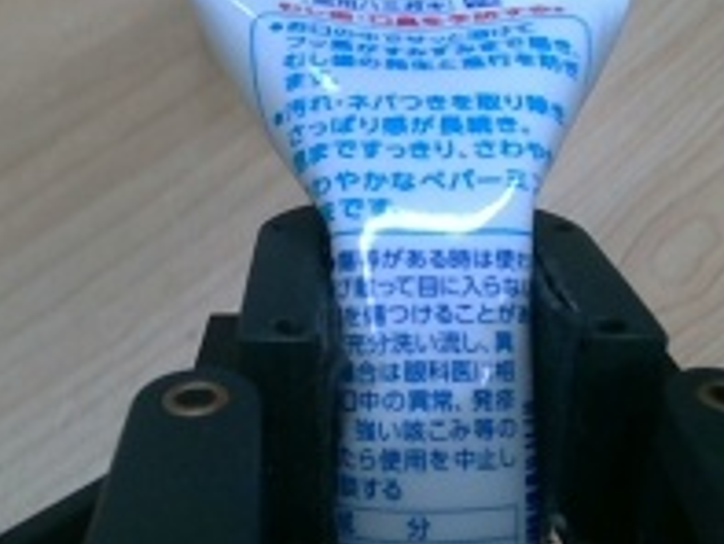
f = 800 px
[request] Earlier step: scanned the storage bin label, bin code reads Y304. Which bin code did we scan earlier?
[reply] The bin code scanned earlier was Y304.
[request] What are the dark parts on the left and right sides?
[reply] Black gripper jaws
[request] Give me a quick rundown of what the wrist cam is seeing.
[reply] A white tube with blue Japanese print, which looks like toothpaste, is between two black gripper jaws. It's pinched in narrower where the jaws are and widens toward the top of the frame. Behind it is a light wood-grain surface.
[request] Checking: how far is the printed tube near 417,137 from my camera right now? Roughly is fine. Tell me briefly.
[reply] The camera is 93 mm from the printed tube near 417,137.
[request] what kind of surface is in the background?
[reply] Light wood-grain surface
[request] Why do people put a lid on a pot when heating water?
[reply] A lid traps heat and steam, so the water boils sooner and uses less energy.
